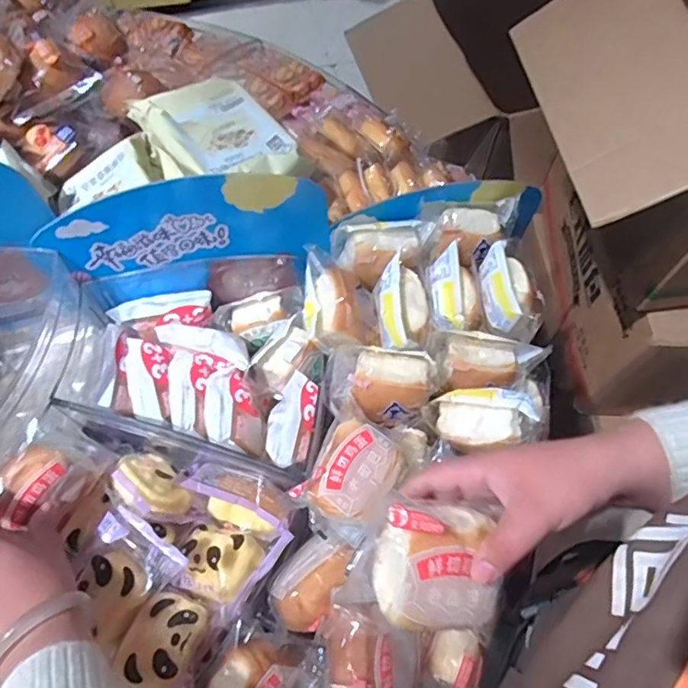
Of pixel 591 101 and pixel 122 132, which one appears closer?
pixel 591 101

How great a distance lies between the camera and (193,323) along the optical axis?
2.055 ft

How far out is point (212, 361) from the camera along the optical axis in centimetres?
60.1

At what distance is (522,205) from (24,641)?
61.4 centimetres

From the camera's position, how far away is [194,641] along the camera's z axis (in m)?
0.464

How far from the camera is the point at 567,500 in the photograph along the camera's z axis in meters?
0.349

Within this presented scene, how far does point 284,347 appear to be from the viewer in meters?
0.618

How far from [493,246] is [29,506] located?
1.692 feet

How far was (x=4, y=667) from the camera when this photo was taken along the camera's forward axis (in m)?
0.381

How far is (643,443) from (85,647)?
396 mm

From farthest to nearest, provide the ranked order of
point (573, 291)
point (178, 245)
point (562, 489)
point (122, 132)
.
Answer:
point (573, 291)
point (122, 132)
point (178, 245)
point (562, 489)

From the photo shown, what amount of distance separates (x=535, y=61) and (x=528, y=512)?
518 millimetres

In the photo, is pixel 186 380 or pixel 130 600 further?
pixel 186 380

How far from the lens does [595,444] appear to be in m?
0.364

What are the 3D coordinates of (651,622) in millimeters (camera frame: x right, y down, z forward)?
(140, 127, 253)

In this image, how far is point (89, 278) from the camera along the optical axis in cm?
57.3

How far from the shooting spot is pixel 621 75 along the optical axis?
23.09 inches

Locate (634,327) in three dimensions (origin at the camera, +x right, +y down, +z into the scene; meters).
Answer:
(0.396, -0.022, 0.754)

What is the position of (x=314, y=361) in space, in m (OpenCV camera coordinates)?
(-0.033, 0.020, 0.630)

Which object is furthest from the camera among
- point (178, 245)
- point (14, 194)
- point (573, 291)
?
point (573, 291)

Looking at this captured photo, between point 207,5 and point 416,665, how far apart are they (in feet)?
7.615

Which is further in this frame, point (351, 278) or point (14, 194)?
point (351, 278)

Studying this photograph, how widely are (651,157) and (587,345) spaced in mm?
396
